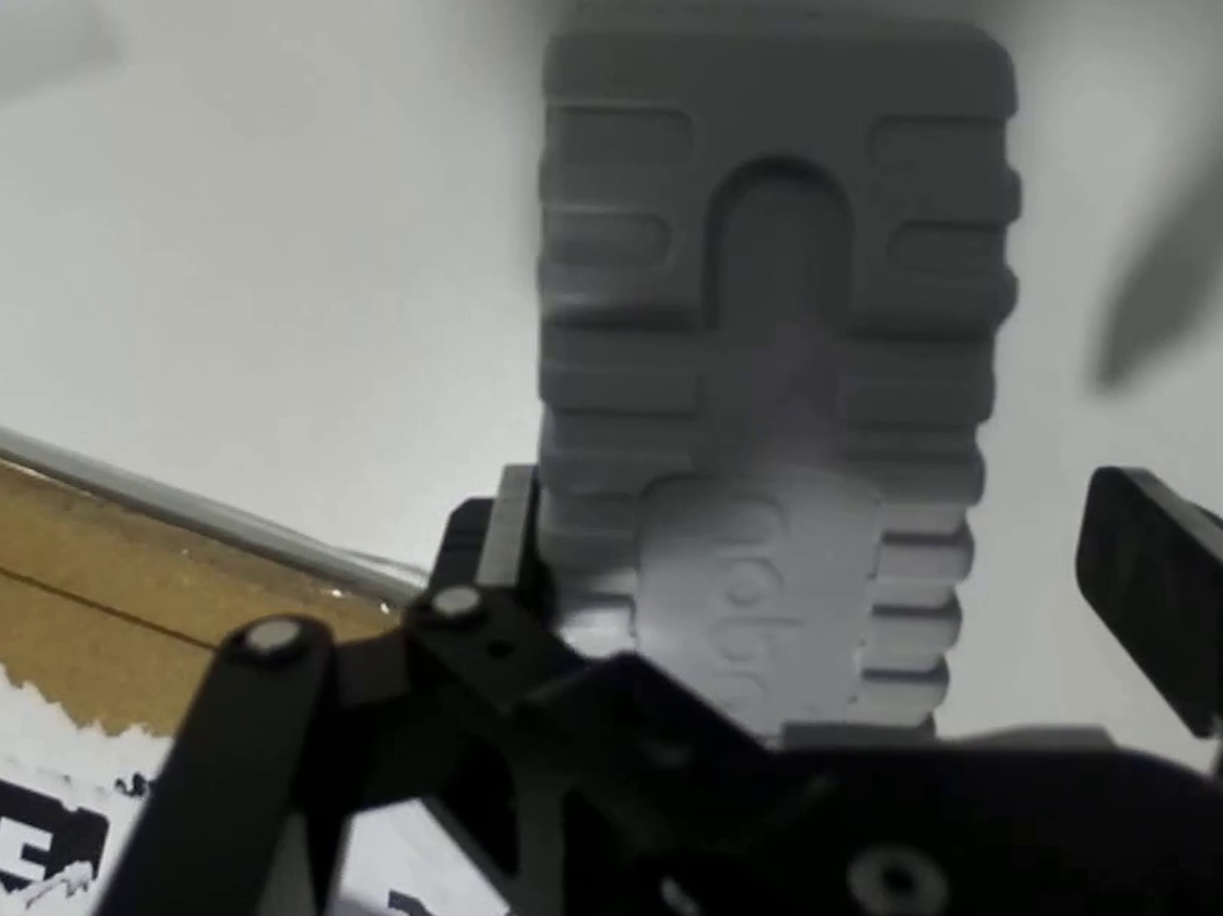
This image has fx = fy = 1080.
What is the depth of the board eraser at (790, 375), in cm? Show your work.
Actual size ≈ 5.3 cm
Edges: (540, 368), (994, 381)
Size in pixels = sqrt((994 - 540)^2 + (381 - 368)^2) = 454 px
Depth = focal length * actual size / size in pixels = 1080 * 5.3 / 454 = 12.6 cm
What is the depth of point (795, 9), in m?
0.154
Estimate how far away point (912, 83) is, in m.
0.119
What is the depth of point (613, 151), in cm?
12.0
